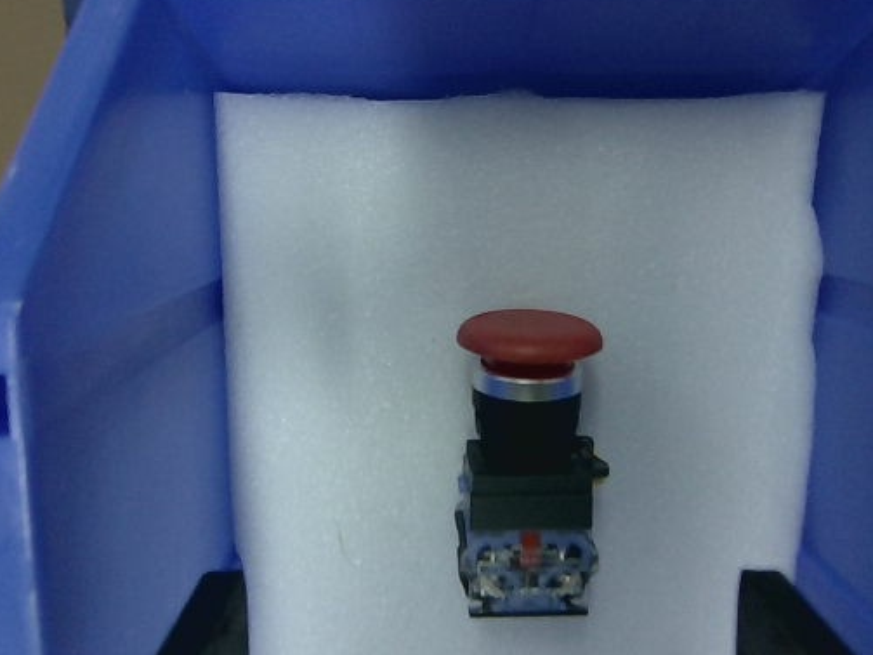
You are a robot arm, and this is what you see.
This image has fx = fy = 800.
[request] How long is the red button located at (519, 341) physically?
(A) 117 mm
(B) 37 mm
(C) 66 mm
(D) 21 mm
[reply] (B) 37 mm
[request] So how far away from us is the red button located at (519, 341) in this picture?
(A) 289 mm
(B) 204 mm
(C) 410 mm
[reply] (B) 204 mm
